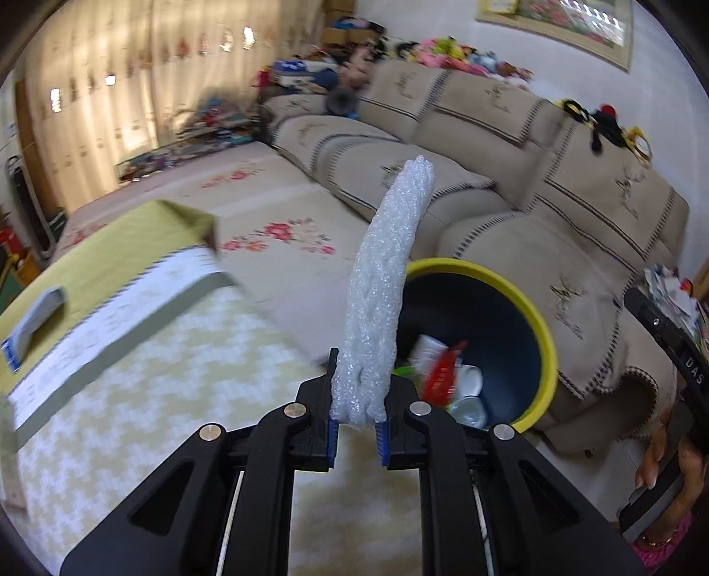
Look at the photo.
Need depth of the spot at pixel [272, 200] from the camera.
Answer:
It's about 1.31 m away.
Tell me the distance between the camera and the spot at pixel [335, 126].
Answer:
I'd say 1.39 m.
Looking at this photo, what's the depth of the spot at pixel [502, 258]?
Answer:
The depth is 0.73 m.
How far apart are the spot at pixel [289, 104] and the spot at pixel [408, 293] in real space, point to point?
Answer:
Roughly 1.86 m.
